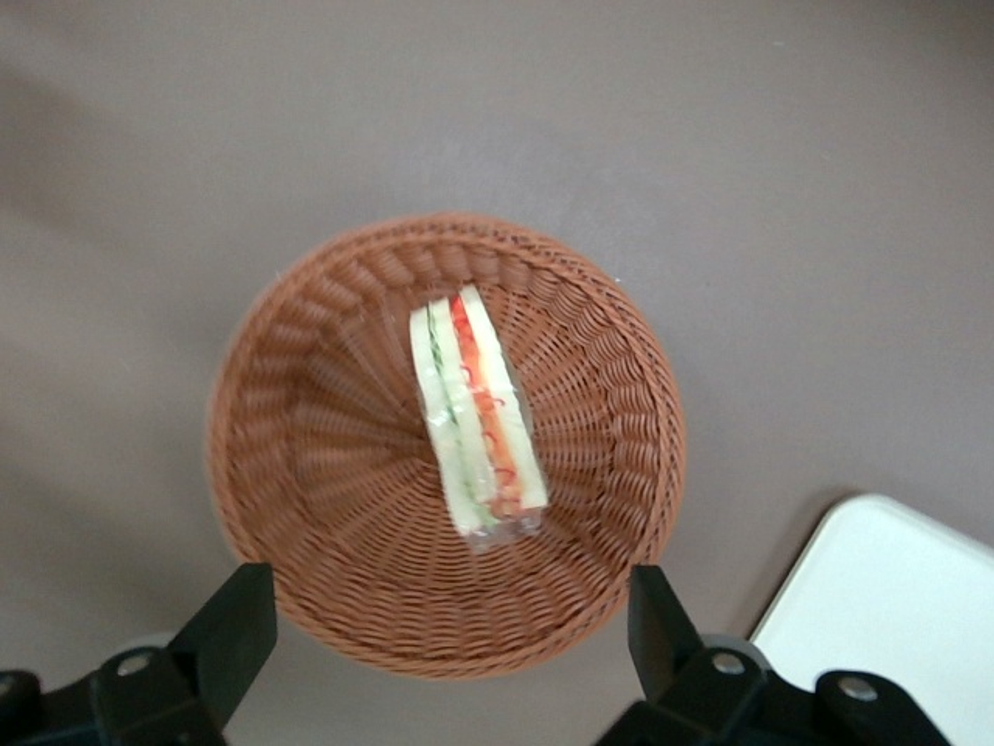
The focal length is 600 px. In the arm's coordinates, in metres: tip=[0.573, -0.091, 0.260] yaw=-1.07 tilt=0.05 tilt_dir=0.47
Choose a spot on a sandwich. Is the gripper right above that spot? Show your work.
Sandwich: pixel (474, 414)
Going straight down, the gripper lands at: (475, 454)
Error right in the image: about -0.001 m
Error up in the image: about 0.017 m
Image right, in the arm's axes = (cos(yaw), sin(yaw)) = (cos(-1.07), sin(-1.07)) = (0.480, -0.877)
Image up, in the arm's axes = (-sin(yaw), cos(yaw)) = (0.877, 0.480)
Move = error right * image right + error up * image up = -0.001 * (0.480, -0.877) + 0.017 * (0.877, 0.480) = (0.014, 0.009) m
New position = tip + move = (0.573, -0.091) + (0.014, 0.009) = (0.587, -0.082) m
Length of the move = sqrt(0.014^2 + 0.009^2) = 0.017 m
Lined up (within 0.02 m)? 0.017 < 0.02, so yes
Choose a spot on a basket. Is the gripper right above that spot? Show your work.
Basket: pixel (311, 467)
Going straight down, the gripper lands at: (475, 454)
Error right in the image: about -0.116 m
Error up in the image: about -0.032 m
Image right, in the arm's axes = (cos(yaw), sin(yaw)) = (cos(-1.07), sin(-1.07)) = (0.480, -0.877)
Image up, in the arm's axes = (-sin(yaw), cos(yaw)) = (0.877, 0.480)
Move = error right * image right + error up * image up = -0.116 * (0.480, -0.877) + (-0.032) * (0.877, 0.480) = (-0.084, 0.086) m
New position = tip + move = (0.573, -0.091) + (-0.084, 0.086) = (0.489, -0.005) m
Length of the move = sqrt((-0.084)^2 + 0.086^2) = 0.120 m
Lined up (within 0.02 m)? 0.120 >= 0.02, so no
